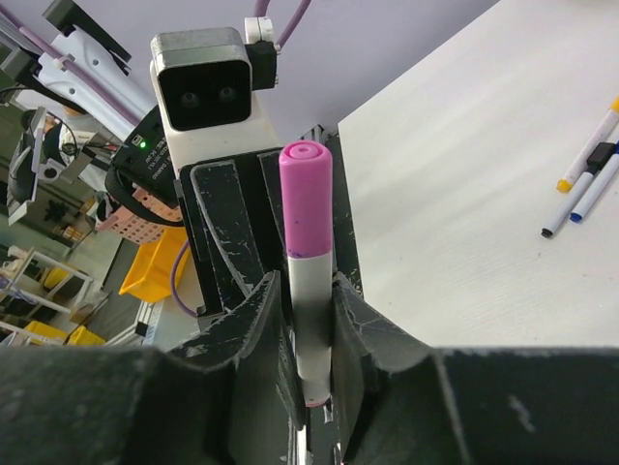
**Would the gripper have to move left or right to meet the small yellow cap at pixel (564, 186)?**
Right

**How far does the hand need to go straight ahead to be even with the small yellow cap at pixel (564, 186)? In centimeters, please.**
Approx. 17.6 centimeters

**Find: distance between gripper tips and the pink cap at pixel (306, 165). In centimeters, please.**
Approx. 6.3 centimeters

